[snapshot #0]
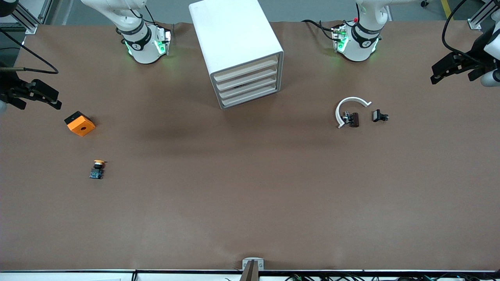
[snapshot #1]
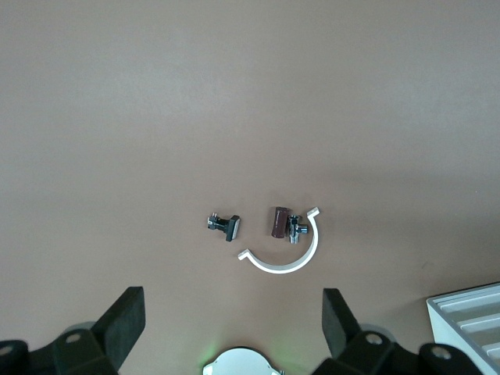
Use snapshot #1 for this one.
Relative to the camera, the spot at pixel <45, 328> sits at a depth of 73.7 cm.
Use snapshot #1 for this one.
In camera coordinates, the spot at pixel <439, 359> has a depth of 9.2 cm.
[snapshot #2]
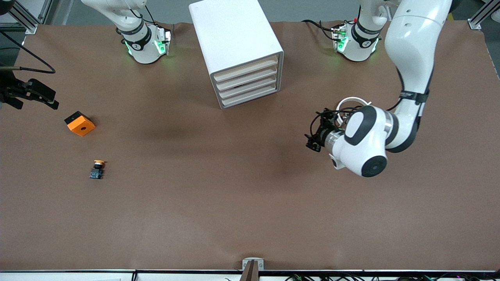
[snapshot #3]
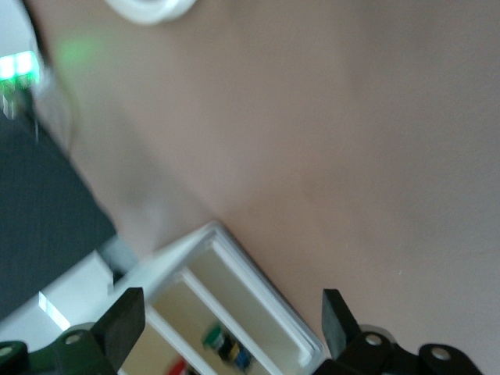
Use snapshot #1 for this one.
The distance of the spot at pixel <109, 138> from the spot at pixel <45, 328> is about 50.7 cm.
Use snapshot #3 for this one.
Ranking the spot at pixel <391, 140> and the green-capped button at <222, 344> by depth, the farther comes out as the green-capped button at <222, 344>.
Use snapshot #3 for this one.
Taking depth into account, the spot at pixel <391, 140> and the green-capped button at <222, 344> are 37.0 cm apart.
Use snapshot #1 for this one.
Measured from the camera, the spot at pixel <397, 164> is 61.1 cm away.
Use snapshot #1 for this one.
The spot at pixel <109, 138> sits 63.0 cm from the camera.
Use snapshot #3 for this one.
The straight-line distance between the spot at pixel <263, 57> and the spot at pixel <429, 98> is 13.7 cm.
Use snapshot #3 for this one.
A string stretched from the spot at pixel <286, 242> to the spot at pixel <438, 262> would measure 17.4 cm.
